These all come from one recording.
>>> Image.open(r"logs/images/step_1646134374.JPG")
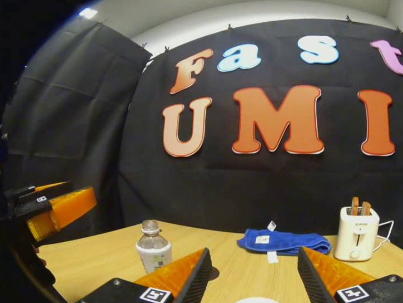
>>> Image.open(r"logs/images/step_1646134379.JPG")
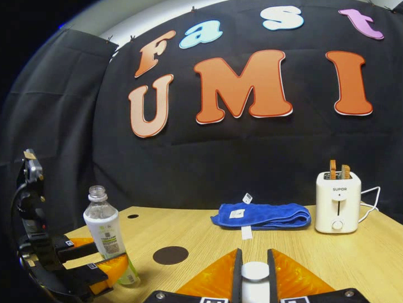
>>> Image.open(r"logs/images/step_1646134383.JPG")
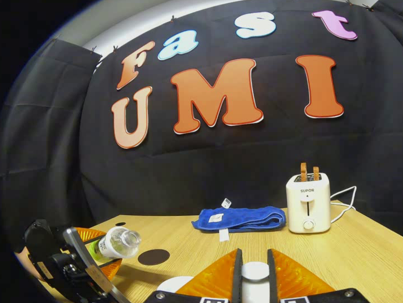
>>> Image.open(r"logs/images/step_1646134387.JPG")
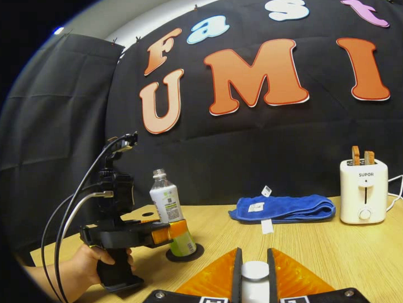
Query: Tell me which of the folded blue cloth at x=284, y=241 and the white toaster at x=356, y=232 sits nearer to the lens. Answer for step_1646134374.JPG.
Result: The white toaster.
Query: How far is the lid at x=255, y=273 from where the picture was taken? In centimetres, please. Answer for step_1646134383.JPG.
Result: 9.3cm.
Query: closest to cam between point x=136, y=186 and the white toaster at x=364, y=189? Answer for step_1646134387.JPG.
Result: The white toaster at x=364, y=189.
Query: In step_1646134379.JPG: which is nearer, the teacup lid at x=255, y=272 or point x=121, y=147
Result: The teacup lid at x=255, y=272.
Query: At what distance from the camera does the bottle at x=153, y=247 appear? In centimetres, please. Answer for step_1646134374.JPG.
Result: 21.4cm.
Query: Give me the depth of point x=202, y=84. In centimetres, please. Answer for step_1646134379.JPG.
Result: 65.3cm.
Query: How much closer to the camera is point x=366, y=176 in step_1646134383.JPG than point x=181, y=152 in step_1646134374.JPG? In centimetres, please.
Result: 41.5cm.
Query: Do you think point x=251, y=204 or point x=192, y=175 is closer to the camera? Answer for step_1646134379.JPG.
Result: Point x=251, y=204.
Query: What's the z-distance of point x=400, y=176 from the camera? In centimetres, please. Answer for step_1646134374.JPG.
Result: 31.0cm.
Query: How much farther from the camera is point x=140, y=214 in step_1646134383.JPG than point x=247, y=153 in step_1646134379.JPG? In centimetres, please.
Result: 20.2cm.
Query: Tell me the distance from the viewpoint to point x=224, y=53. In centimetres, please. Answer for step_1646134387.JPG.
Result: 60.7cm.
